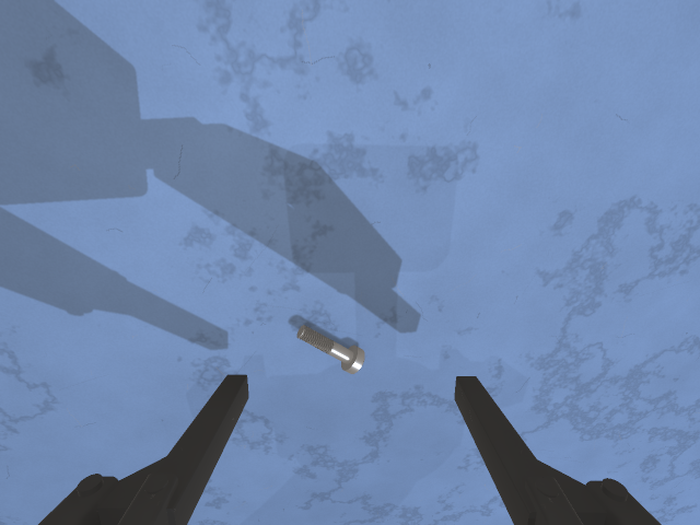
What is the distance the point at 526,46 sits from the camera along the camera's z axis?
0.321ft

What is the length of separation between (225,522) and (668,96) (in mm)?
292

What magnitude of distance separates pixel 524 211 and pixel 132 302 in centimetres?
15.3

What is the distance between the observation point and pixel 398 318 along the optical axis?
13.9 cm

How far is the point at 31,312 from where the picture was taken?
0.397 ft

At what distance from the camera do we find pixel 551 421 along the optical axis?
182 mm

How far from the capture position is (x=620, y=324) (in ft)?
0.504

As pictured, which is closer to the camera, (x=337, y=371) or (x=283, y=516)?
(x=337, y=371)

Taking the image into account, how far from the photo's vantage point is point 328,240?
12.0 centimetres

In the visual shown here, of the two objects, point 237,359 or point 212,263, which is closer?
point 212,263

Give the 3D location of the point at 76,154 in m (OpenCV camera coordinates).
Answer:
(-0.084, -0.033, 0.099)

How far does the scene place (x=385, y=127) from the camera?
10.4cm

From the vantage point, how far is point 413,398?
16.3 cm

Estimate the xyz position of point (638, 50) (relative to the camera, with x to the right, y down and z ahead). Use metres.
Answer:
(0.090, -0.066, 0.102)

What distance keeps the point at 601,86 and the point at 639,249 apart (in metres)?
0.072

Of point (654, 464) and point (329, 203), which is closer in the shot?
point (329, 203)

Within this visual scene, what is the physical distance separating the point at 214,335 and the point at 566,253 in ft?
0.486
